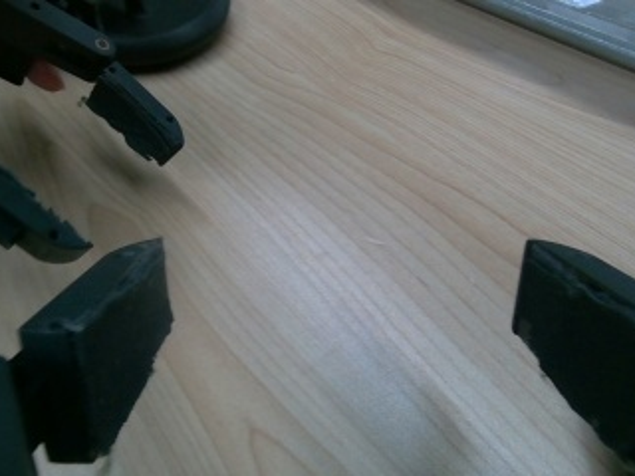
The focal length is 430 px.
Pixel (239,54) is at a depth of 26 centimeters.
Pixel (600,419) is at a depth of 7 centimeters.
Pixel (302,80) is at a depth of 24 centimeters.
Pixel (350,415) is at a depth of 14 centimeters.
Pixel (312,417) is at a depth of 14 centimeters.
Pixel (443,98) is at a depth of 22 centimeters.
